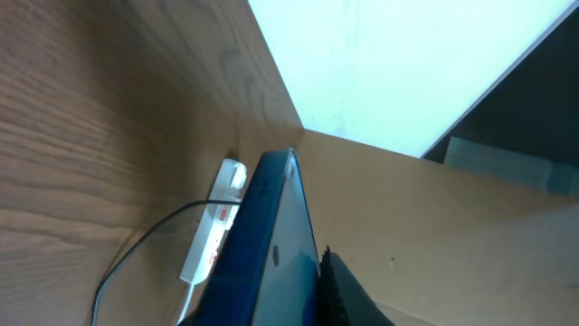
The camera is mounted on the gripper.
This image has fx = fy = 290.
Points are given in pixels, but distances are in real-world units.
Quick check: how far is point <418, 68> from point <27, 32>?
44.4 cm

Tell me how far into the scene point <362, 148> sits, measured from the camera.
89.2 cm

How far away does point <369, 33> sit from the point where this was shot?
40.4 cm

